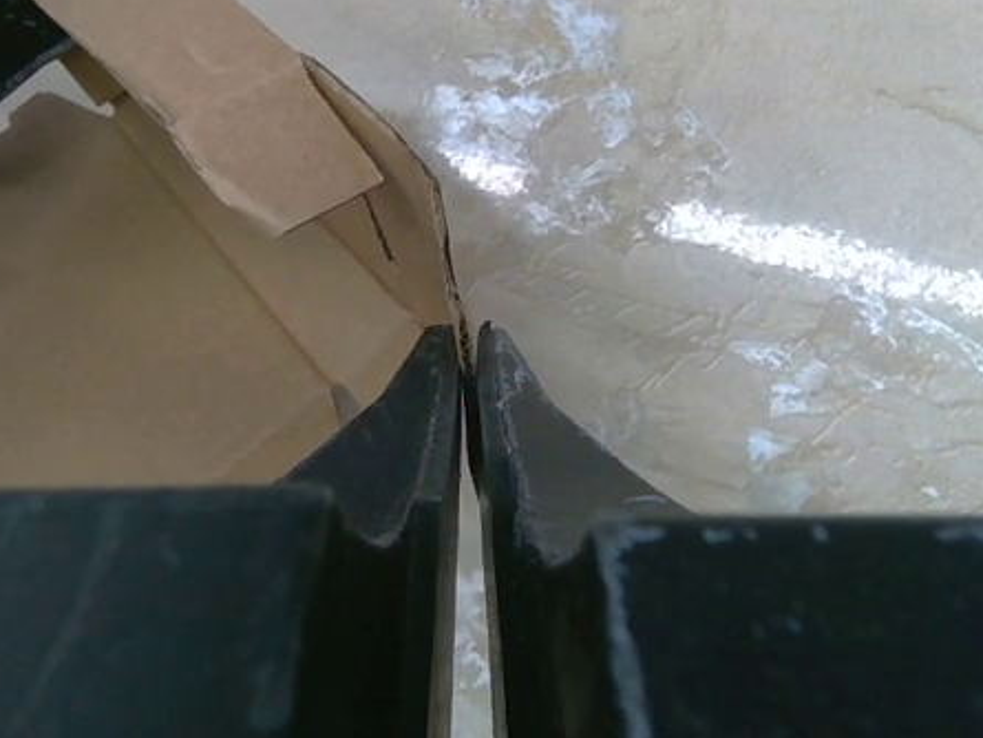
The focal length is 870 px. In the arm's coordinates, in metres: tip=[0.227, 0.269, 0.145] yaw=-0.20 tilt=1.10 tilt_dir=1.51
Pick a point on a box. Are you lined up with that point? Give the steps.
Box: pixel (166, 283)
Going straight down, the gripper lands at: (586, 380)
Gap right in the image ≈ -0.093 m
Gap up in the image ≈ 0.022 m
Image right, in the arm's axes = (cos(yaw), sin(yaw)) = (cos(-0.20), sin(-0.20)) = (0.980, -0.199)
Image up, in the arm's axes = (-sin(yaw), cos(yaw)) = (0.199, 0.980)
Move = gap right × image right + gap up × image up = -0.093 × (0.980, -0.199) + 0.022 × (0.199, 0.980) = (-0.087, 0.040) m
Goal = tip + move = (0.227, 0.269) + (-0.087, 0.040) = (0.140, 0.309) m
Length of the move = √((-0.087)² + 0.040²) = 0.096 m
Lined up (within 0.02 m)? 0.096 ≥ 0.02, so no
